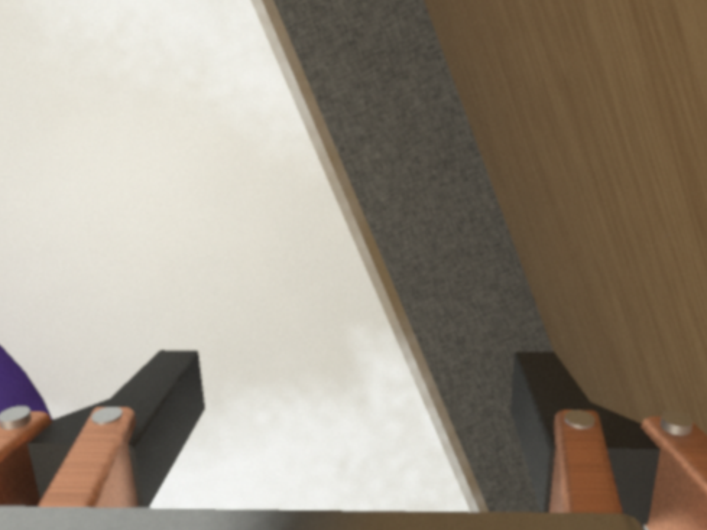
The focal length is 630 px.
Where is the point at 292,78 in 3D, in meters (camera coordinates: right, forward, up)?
(-0.013, 0.140, 0.041)

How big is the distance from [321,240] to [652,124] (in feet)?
0.610

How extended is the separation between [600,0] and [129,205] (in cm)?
22.2

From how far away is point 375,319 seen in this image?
0.149m

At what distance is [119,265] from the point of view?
150mm

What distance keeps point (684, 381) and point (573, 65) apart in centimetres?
19.0

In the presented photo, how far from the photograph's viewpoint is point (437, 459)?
156mm

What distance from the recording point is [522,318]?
92.3cm

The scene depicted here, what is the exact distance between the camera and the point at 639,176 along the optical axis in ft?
0.988

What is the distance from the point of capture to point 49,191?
0.147m

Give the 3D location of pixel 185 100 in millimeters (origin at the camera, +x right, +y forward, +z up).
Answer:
(-36, 141, 36)

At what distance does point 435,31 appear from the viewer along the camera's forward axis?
839 millimetres

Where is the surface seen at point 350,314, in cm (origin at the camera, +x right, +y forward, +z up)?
(-0.1, 14.9, -1.2)

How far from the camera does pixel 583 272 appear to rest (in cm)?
51.1

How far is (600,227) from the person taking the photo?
40.6 centimetres
